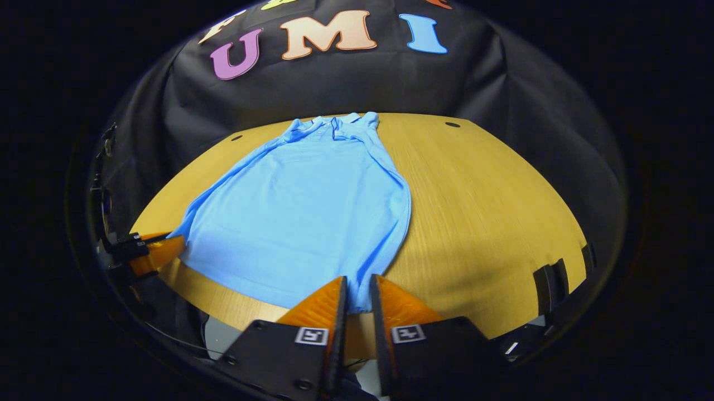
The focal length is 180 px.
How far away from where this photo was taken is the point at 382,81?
50.9 cm

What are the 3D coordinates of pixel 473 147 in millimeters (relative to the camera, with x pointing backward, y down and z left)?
(-353, -162, -290)

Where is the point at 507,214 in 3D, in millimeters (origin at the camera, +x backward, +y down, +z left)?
(-192, 15, -223)

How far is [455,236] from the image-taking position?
179mm

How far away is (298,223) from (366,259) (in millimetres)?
102

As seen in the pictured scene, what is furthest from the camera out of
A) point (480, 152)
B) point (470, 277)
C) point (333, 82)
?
point (333, 82)

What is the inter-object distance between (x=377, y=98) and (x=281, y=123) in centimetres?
40.8

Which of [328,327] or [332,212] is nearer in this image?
[328,327]

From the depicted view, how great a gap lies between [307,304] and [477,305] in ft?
0.502

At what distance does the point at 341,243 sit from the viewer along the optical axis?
7.42 inches

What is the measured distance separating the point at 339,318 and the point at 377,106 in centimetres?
73.9

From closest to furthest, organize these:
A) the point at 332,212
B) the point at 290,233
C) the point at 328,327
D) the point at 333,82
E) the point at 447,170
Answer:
the point at 328,327 < the point at 290,233 < the point at 332,212 < the point at 447,170 < the point at 333,82

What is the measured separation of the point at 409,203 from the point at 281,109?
710mm

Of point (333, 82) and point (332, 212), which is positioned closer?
point (332, 212)

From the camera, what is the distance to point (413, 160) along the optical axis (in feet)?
1.005

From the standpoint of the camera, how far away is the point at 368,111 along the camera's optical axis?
621 mm

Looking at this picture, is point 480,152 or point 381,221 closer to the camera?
point 381,221

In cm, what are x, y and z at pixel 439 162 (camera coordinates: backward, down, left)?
(-30.1, -9.1, -15.4)

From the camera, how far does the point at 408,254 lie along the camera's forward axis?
0.554 ft

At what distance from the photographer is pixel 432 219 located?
20.1cm

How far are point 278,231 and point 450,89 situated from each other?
813 millimetres

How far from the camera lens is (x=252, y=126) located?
0.636 metres

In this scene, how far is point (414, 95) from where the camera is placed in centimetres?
54.9
